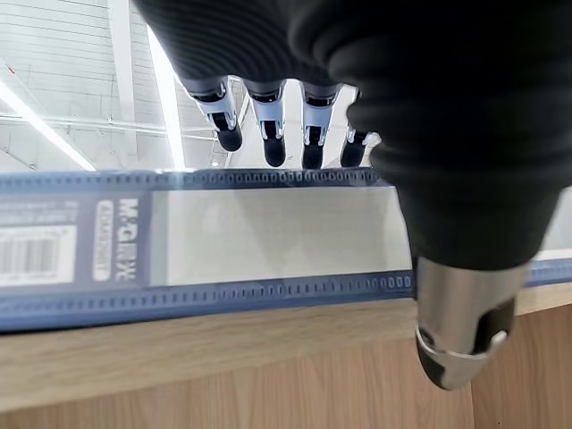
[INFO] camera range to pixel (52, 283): 3.7 inches
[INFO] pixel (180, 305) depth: 3.9 inches
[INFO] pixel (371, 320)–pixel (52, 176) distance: 5.4 inches
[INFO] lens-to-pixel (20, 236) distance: 3.9 inches
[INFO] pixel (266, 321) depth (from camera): 4.0 inches
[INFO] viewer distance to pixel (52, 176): 4.3 inches
